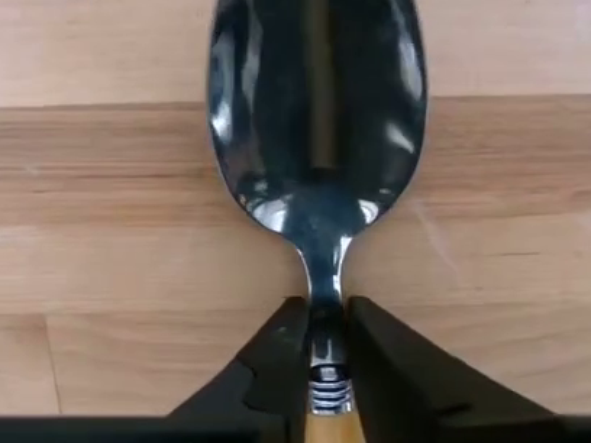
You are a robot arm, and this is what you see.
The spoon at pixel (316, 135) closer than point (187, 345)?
Yes.

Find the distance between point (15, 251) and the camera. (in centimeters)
Approx. 10.9 centimeters.

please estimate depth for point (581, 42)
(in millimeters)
Approx. 99 millimeters.

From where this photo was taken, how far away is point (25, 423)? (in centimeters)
Approx. 3.4 centimeters.

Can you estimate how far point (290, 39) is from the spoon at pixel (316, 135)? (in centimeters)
Approx. 1.8 centimeters.

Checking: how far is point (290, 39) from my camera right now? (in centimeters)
Approx. 8.7 centimeters.

